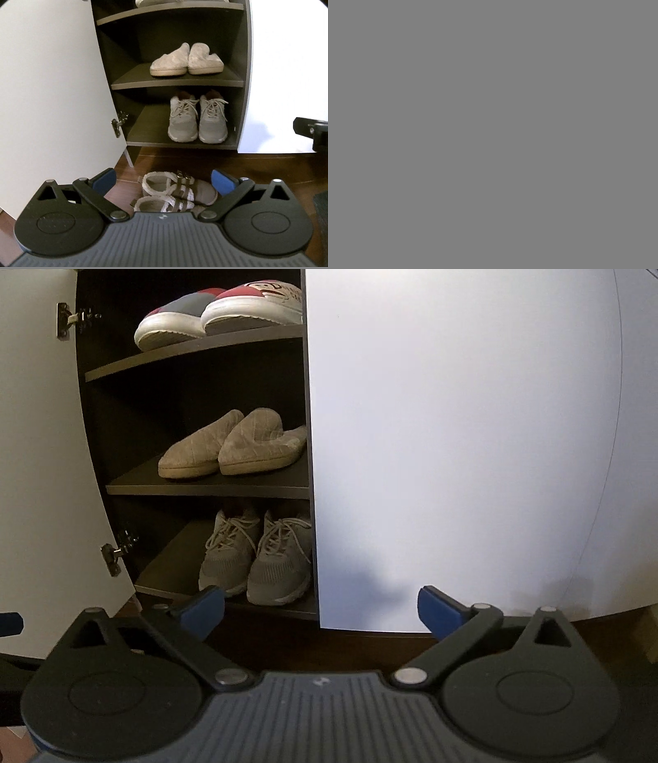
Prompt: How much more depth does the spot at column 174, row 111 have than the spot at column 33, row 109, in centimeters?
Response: 31.0 cm

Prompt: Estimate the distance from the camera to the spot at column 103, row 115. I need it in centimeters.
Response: 39.8 cm

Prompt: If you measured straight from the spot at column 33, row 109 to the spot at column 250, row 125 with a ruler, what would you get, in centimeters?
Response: 50.6 cm

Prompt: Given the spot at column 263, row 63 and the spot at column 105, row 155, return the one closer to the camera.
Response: the spot at column 263, row 63

